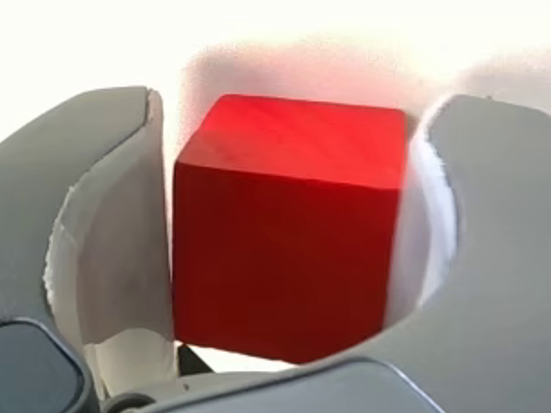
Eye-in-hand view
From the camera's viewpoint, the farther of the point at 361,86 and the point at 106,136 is the point at 361,86.
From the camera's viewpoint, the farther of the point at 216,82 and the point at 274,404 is the point at 216,82.
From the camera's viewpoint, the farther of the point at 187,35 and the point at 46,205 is the point at 187,35.
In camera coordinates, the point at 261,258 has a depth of 4.8 inches.
